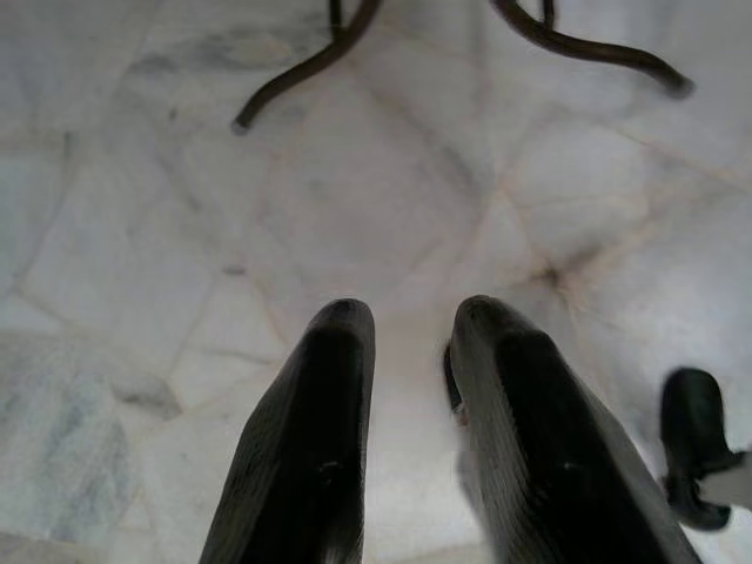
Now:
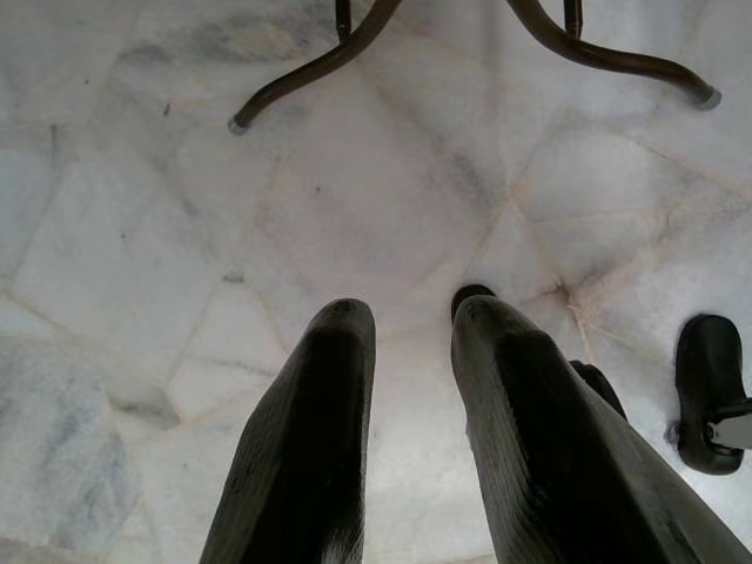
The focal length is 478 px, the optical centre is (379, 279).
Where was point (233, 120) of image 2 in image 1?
[235, 121]
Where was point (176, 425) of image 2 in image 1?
[177, 416]
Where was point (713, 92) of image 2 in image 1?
[685, 80]
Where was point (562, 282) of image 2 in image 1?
[551, 267]
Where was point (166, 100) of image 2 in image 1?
[172, 105]
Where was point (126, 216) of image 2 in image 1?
[132, 215]
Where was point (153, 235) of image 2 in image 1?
[158, 232]
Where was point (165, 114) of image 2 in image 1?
[171, 118]
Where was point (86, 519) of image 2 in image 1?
[87, 512]
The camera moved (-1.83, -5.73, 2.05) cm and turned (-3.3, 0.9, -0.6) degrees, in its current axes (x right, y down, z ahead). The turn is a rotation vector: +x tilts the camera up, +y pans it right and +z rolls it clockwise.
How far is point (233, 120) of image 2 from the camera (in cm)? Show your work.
In image 1: (235, 121)
Lens distortion: small
With the camera's turn undone = (235, 121) rotated by (3.3, -0.9, 0.6) degrees = (225, 87)
Parallax in y = 87 - 120 = -33 px
Pixels from centre = 87 - 279 = -192 px
Depth = (focal length * move down - pixels from centre * move ahead) / parallax = (478 * (-5.73) - (-192) * 2.05) / (-33) = (-2738.94 - (-393.6)) / (-33) = -2345.34 / (-33) = 71.1 cm
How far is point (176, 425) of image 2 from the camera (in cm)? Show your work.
In image 1: (177, 416)
Lens distortion: small
With the camera's turn undone = (177, 416) rotated by (3.3, -0.9, 0.6) degrees = (170, 385)
Parallax in y = 385 - 425 = -40 px
Pixels from centre = 385 - 279 = 106 px
Depth = (focal length * move down - pixels from centre * move ahead) / parallax = (478 * (-5.73) - 106 * 2.05) / (-40) = (-2738.94 - 217.3) / (-40) = -2956.24 / (-40) = 73.9 cm
